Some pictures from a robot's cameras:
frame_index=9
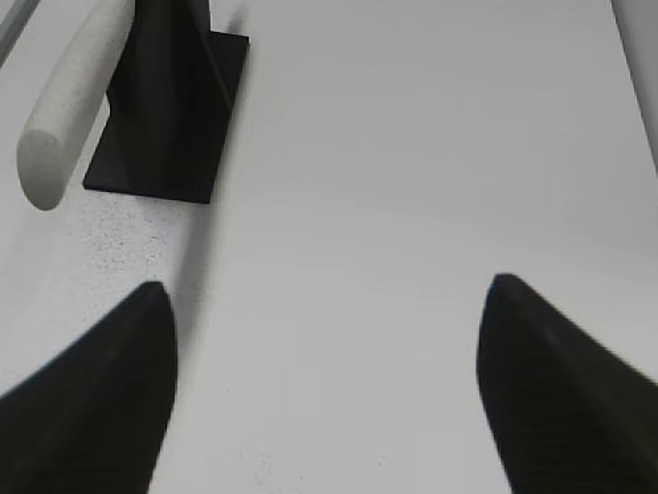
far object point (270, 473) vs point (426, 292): point (426, 292)
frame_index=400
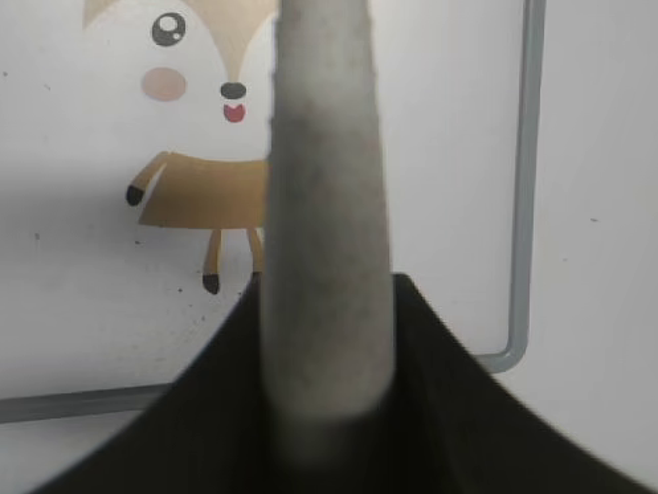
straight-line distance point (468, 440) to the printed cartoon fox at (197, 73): 167 millimeters
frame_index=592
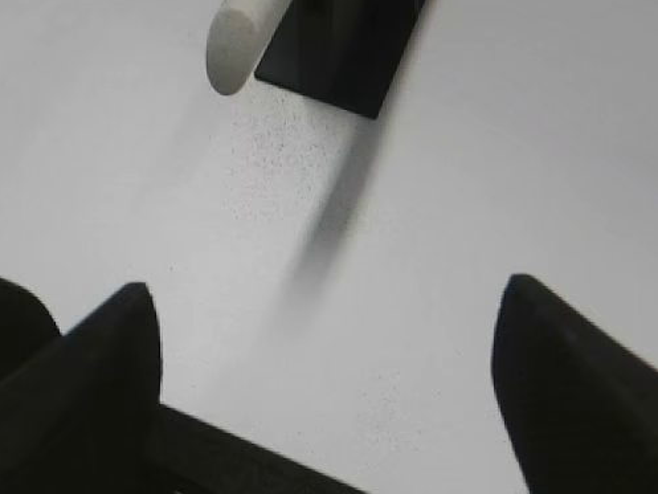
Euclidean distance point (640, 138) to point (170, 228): 278 millimeters
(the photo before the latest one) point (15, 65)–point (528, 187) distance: 180 millimeters
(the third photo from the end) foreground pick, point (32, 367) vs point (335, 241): point (32, 367)
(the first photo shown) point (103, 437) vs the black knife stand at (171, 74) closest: point (103, 437)
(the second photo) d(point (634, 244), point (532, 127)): 67 millimeters
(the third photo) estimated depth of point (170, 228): 355 millimeters
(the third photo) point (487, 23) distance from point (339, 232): 174 millimeters
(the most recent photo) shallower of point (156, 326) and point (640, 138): point (156, 326)
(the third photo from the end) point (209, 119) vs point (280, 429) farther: point (209, 119)
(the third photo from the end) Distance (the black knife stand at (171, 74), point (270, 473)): 233 millimeters
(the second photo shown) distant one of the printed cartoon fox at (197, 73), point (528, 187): point (528, 187)
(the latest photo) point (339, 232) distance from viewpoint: 357 millimeters
